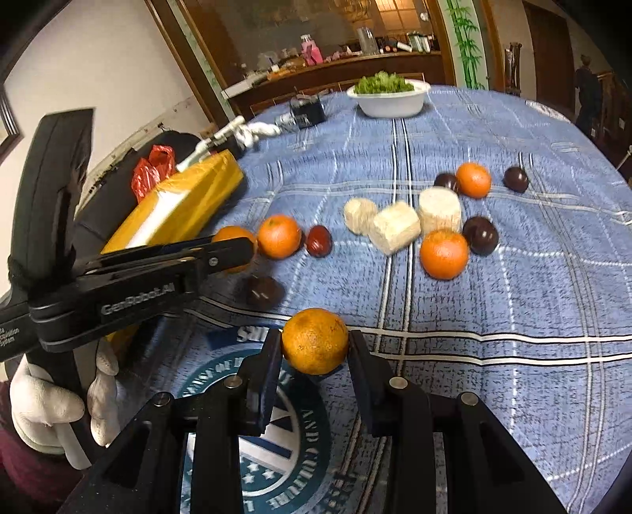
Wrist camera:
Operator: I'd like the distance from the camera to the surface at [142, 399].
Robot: 15.0 cm.
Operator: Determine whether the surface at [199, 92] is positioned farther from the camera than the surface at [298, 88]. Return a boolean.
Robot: True
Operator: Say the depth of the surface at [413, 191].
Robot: 20.4 cm.
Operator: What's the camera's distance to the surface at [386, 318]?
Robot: 14.1 cm.
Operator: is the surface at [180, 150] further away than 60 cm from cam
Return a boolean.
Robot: True
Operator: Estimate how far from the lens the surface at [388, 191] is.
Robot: 21.3 cm.
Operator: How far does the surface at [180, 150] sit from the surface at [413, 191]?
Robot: 139.6 cm.
